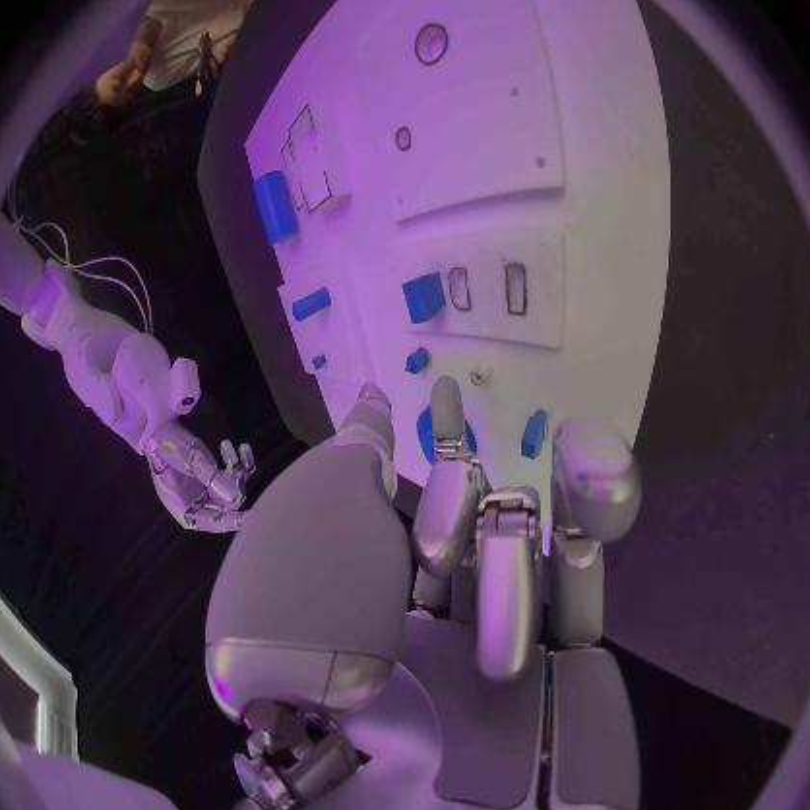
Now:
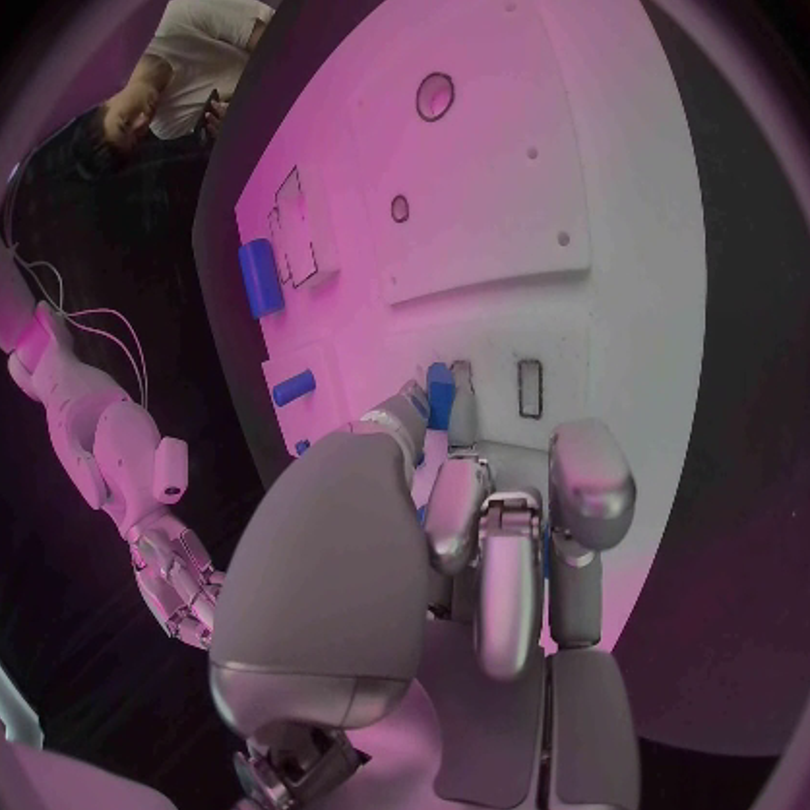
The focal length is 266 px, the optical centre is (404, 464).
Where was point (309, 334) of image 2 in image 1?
[323, 254]
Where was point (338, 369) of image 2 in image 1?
[351, 283]
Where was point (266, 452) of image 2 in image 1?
[282, 374]
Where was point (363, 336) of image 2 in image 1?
[373, 251]
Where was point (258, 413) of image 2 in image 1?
[274, 337]
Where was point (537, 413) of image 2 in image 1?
[523, 310]
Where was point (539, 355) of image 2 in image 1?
[523, 260]
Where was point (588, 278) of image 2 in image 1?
[563, 194]
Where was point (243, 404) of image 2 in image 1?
[258, 330]
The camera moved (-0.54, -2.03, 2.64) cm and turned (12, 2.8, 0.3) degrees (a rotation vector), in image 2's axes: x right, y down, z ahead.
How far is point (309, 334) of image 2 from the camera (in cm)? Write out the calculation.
Same point in image 1: (323, 254)
Lens distortion: too large to triangulate
Depth ≈ 22.1 cm
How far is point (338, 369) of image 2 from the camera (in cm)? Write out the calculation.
Same point in image 1: (351, 283)
Lens distortion: too large to triangulate
Depth ≈ 21.1 cm
